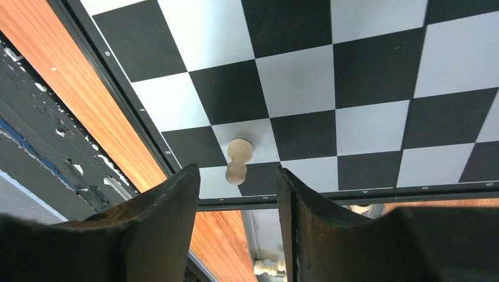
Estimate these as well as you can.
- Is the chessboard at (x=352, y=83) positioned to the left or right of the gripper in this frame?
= right
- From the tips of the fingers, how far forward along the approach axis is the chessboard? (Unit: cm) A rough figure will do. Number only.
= 2
